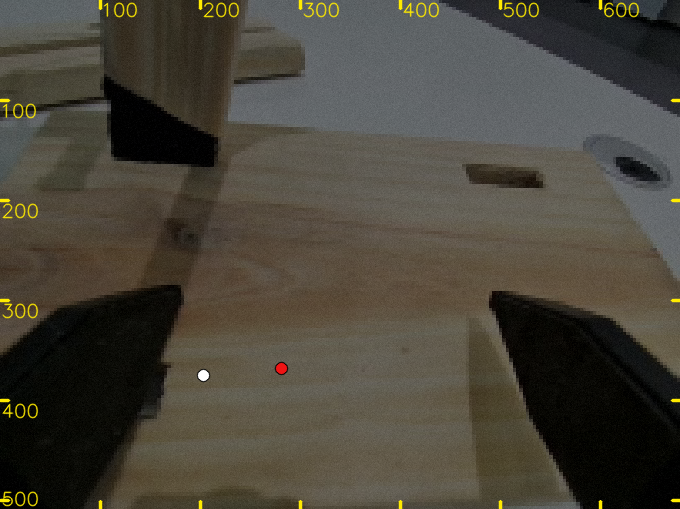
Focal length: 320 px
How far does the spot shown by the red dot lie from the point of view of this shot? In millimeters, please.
About 92 millimeters
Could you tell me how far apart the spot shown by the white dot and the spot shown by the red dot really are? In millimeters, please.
About 21 millimeters
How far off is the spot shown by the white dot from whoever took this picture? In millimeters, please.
About 90 millimeters
